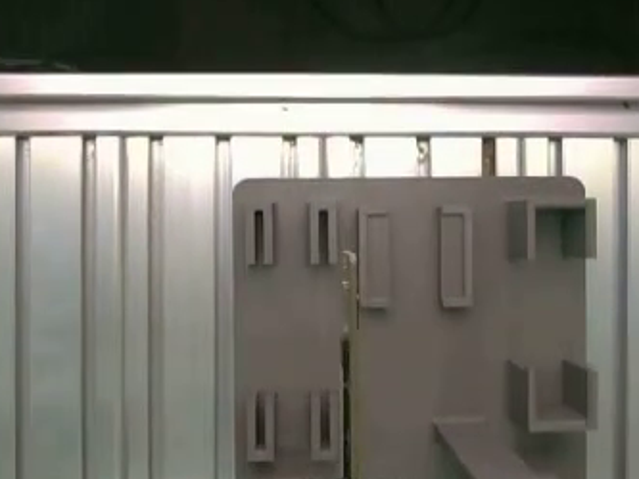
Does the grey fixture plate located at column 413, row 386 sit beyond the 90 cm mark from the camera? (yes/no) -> No
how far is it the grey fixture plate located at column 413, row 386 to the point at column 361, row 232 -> 9.6 cm
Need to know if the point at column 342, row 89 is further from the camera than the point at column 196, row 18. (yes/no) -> No
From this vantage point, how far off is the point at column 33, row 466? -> 45.1 cm
